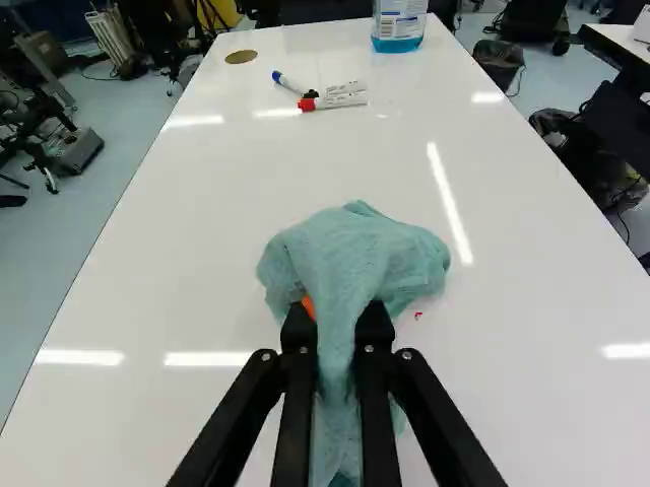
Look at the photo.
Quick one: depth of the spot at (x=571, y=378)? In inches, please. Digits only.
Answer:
7.3
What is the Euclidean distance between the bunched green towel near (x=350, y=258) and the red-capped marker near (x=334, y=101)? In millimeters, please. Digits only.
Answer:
365
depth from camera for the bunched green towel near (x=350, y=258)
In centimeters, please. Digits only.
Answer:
15.9
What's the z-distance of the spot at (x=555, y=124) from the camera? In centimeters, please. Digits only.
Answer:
97.4
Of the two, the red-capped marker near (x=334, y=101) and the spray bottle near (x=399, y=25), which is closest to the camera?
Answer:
red-capped marker
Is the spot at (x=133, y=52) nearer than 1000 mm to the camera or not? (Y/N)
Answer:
N.
